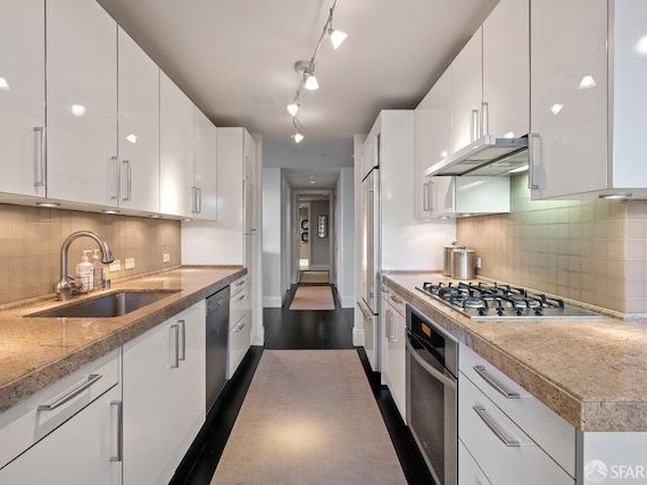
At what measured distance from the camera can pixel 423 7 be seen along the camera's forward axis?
203 cm

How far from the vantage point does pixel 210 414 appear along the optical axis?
2.59 m

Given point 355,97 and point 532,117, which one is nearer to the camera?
point 532,117

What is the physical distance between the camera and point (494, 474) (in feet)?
3.89

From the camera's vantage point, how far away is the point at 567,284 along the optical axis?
180 cm

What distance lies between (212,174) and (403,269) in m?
1.91

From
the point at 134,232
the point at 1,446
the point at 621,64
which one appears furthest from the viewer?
the point at 134,232

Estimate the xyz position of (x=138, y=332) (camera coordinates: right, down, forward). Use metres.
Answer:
(-0.70, 0.34, 1.42)

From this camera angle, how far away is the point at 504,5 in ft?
5.65

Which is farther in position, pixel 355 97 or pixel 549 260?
pixel 355 97

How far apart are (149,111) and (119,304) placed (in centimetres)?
115

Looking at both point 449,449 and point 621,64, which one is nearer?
point 621,64

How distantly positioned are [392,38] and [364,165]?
1.69 meters

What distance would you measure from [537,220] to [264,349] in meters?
3.00

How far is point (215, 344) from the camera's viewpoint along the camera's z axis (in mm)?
2626

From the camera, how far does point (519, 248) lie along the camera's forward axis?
7.39 feet

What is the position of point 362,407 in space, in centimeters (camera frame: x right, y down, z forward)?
(28, 119, 275)

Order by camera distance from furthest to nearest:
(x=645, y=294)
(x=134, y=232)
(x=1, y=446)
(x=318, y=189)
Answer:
(x=318, y=189) → (x=134, y=232) → (x=645, y=294) → (x=1, y=446)

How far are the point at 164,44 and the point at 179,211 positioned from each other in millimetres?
1094

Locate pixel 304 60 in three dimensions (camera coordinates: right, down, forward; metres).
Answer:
(-0.13, -1.24, 2.60)

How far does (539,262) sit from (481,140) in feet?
2.87

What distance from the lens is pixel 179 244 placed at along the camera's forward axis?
11.9 ft

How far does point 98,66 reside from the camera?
1.69m
